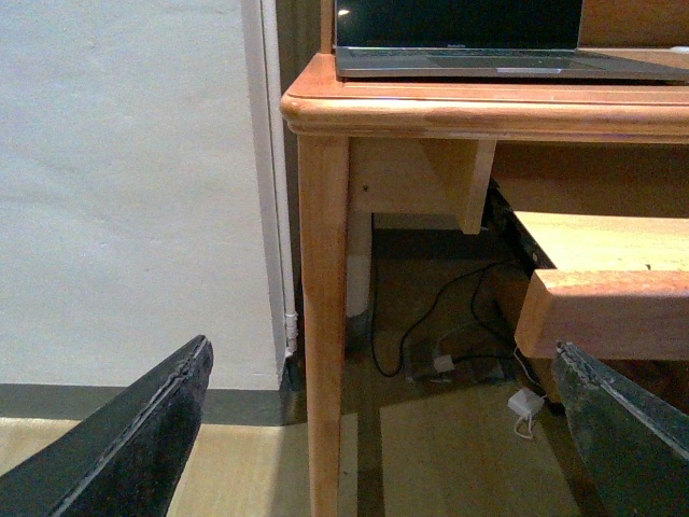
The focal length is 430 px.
Tell me the distance between the camera and point (601, 212). Reply in plain English.
=> The distance between the lens and point (601, 212) is 0.323 meters.
What's the distance to point (317, 205) from the camera position? Reply in plain English.
=> Looking through the camera, point (317, 205) is about 0.342 meters away.
Between point (67, 137) and point (484, 480), which is nearer the lens? Reply in plain English.
=> The nearer to the camera, of point (484, 480) and point (67, 137), is point (67, 137).
So how far away from us is the white plug located at (524, 404) in this picture? Reply in plain English.
=> Relative to the camera, the white plug located at (524, 404) sits at a depth of 0.940 meters.
Is point (221, 50) at a shallower depth than point (182, 212)?
=> yes
How far is point (334, 428) from where the picture was taken? Reply in plain English.
=> Point (334, 428) is at a depth of 0.494 meters.
